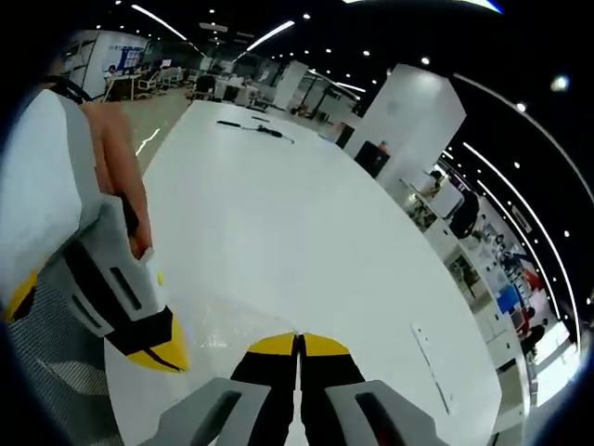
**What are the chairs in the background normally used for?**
Sitting on

**Next, the distance between point (x=294, y=99) and the thin flat strip at (x=432, y=364).**
629.8 centimeters

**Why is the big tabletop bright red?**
The big tabletop isn't red; it's white.

**Which is nearer in depth, point (x=174, y=114) or point (x=405, y=130)?**
point (x=405, y=130)

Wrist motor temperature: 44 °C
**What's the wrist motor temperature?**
The wrist motor temperature is 44 °C.

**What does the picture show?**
A fisheye view of a long white table in a large office or workshop, with black, grey and yellow gripper fingers in front and a person's hand holding a similar gripper on the left.

**Going by depth from the camera, is point (x=428, y=382) the nearer one relative to point (x=294, y=99)? (yes/no)**
yes

**Depth estimate for the thin flat strip at (x=432, y=364), please.**
31.3 centimeters

